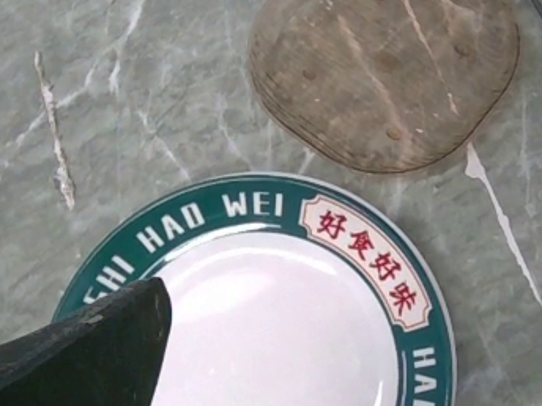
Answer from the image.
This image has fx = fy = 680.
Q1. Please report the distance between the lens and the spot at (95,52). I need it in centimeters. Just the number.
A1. 43.9

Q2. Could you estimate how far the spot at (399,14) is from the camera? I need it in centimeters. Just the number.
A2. 40.3

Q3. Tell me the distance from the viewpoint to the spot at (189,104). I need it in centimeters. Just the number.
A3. 41.6

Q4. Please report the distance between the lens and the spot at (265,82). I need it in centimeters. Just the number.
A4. 39.6

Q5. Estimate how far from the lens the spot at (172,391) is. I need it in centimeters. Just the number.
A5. 35.2

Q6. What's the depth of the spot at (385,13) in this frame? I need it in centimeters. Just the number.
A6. 40.6

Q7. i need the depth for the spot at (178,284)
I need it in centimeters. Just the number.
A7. 36.5

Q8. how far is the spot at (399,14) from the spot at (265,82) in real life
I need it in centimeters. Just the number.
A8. 9.1

